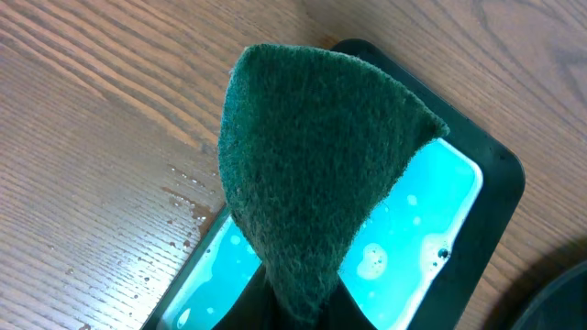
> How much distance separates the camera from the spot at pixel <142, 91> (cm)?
About 22.3cm from the camera.
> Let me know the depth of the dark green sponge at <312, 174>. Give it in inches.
It's about 2.9in away.
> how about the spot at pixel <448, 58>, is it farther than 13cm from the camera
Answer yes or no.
Yes.
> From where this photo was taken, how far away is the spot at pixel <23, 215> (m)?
I'd say 0.204m.
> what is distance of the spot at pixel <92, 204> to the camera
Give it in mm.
212mm from the camera.
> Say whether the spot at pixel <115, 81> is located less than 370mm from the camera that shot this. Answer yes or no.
Yes.
